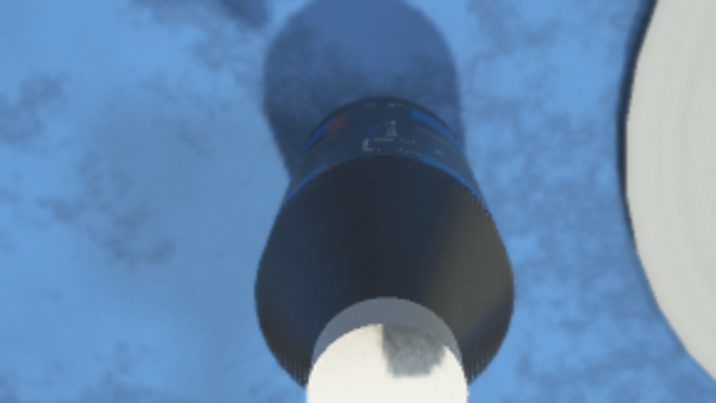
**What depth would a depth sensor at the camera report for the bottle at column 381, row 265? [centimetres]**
~19 centimeters

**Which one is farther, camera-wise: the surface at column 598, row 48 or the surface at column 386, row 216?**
the surface at column 598, row 48

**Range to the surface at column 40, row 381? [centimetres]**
~35 centimeters

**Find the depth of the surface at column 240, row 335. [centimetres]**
~34 centimeters

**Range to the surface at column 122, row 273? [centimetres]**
~34 centimeters

